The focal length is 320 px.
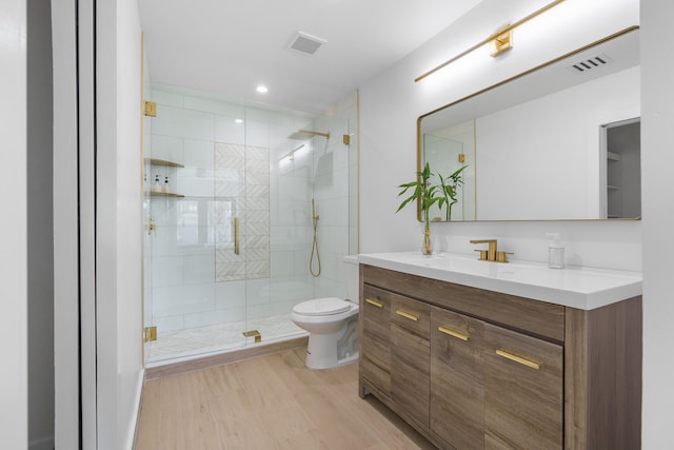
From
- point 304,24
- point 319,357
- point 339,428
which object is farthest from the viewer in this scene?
point 319,357

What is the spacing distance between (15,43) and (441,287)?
145 cm

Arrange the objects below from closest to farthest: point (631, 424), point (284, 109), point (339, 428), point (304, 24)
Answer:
point (631, 424) < point (339, 428) < point (304, 24) < point (284, 109)

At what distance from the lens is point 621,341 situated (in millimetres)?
1072

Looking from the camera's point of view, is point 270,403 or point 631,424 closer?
point 631,424

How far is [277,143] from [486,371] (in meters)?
2.60

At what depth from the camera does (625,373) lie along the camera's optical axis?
1090mm

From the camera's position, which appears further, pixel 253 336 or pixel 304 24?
pixel 253 336

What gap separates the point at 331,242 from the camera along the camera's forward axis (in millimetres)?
3225

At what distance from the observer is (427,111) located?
2236 millimetres

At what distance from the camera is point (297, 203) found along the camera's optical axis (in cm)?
323

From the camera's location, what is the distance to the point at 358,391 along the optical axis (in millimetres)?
2078

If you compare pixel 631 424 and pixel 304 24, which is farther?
pixel 304 24

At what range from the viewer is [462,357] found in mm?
1333

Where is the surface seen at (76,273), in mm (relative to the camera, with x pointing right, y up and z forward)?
(-792, -147, 972)

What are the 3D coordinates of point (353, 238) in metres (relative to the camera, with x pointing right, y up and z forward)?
(0.16, -0.13, 3.07)

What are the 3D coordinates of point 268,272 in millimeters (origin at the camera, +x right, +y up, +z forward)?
(-684, -470, 3174)

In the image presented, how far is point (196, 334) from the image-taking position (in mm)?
2957

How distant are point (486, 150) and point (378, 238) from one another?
1152 mm

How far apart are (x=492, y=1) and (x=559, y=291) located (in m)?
1.67

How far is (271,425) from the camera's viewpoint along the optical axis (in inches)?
69.1

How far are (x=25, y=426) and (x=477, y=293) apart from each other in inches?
51.1

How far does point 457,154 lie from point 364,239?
1.18 meters
